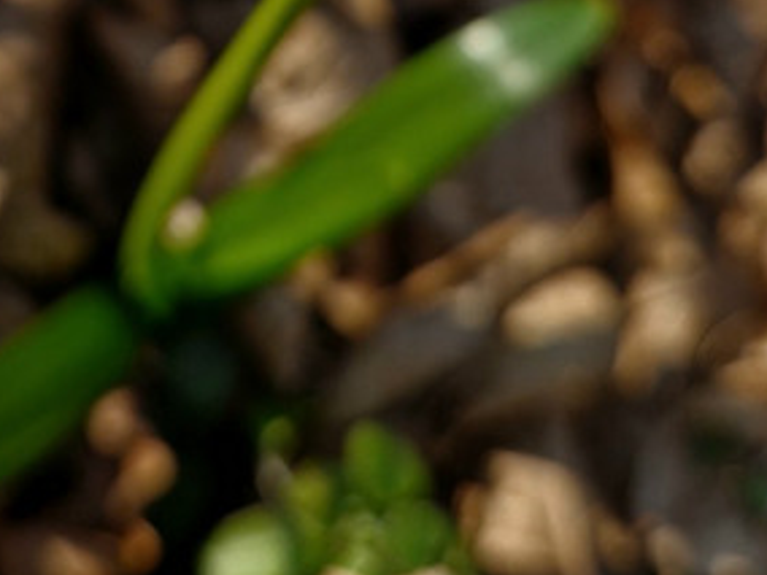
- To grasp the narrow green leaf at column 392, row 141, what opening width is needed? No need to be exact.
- 1 centimeter
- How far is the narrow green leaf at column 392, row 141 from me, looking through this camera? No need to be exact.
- 22 centimeters
